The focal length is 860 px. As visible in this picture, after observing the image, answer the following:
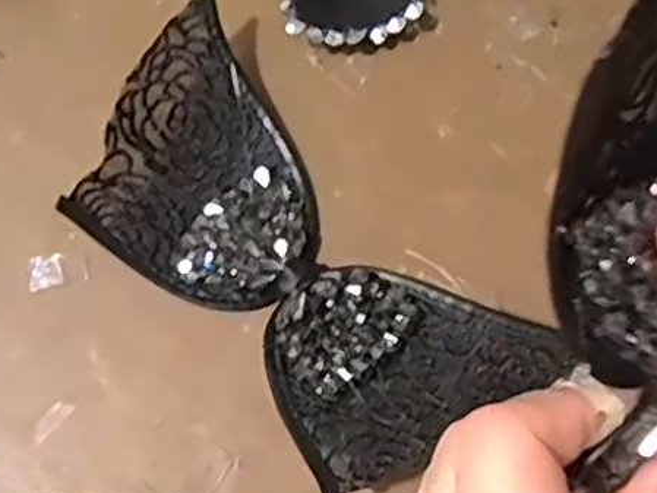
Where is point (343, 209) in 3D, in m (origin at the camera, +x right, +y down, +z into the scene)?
(0.006, -0.014, 0.339)

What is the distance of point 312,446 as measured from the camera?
0.956 ft

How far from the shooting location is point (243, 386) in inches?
12.54

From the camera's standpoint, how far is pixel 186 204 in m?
0.334

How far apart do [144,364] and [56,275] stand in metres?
0.048

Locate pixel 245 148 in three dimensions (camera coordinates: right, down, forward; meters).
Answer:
(-0.033, -0.038, 0.341)

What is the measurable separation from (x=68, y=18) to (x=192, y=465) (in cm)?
19.7

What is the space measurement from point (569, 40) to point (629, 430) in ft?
0.695

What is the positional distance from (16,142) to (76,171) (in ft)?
0.093

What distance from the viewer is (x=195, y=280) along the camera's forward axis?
1.059 feet

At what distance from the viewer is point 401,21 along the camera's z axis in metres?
0.350

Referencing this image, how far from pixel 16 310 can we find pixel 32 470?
0.203 feet

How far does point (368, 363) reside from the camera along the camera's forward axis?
306mm

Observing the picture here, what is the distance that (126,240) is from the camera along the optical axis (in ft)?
1.055

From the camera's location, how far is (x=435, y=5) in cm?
36.6

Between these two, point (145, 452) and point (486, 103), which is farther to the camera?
point (486, 103)

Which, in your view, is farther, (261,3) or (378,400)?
(261,3)

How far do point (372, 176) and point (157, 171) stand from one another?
84 mm

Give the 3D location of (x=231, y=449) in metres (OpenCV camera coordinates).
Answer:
(-0.036, 0.075, 0.311)

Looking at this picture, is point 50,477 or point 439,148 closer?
point 50,477

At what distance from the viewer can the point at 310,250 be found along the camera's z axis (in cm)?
32.7
